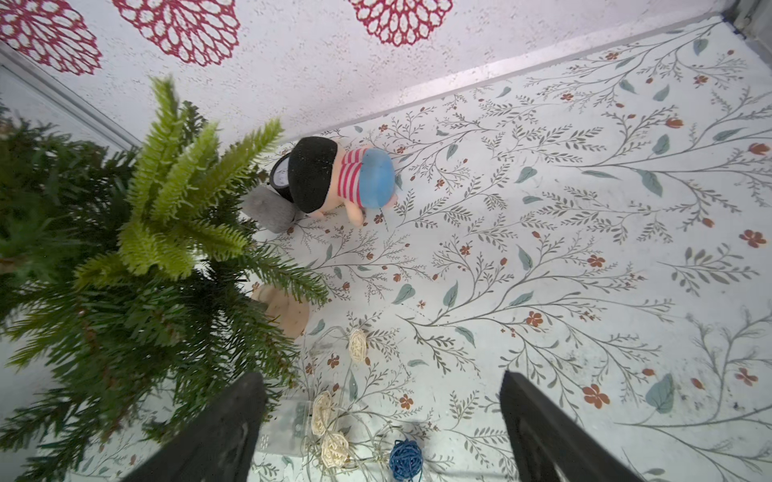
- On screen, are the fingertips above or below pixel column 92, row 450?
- In the photo, the fingertips are above pixel column 92, row 450.
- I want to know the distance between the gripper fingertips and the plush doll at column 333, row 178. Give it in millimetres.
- I estimate 348 millimetres.
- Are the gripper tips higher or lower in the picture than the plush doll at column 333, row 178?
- The gripper tips are lower in the picture.
